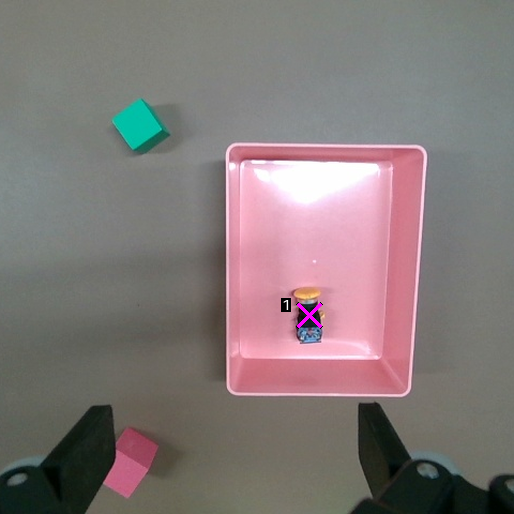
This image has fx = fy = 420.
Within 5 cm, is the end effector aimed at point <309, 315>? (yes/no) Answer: no
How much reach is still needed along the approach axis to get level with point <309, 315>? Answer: 42.4 cm
